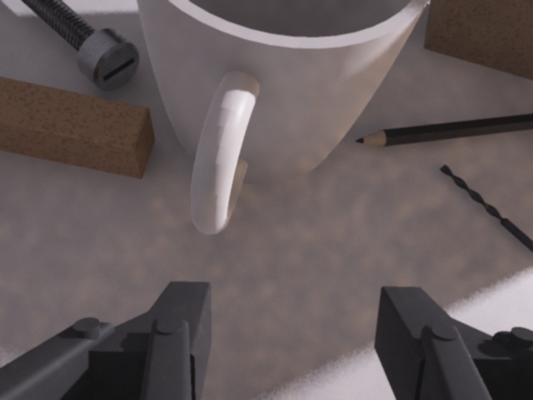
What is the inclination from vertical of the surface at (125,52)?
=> 0 deg
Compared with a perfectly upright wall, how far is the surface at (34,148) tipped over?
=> 0 deg
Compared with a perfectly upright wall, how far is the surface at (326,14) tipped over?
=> 5 deg
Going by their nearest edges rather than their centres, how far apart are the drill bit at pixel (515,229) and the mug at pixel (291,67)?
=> 4.5 cm
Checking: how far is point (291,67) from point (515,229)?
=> 12.6 cm
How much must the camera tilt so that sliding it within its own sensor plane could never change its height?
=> 26 deg
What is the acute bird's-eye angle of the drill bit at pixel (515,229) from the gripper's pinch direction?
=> 46 deg
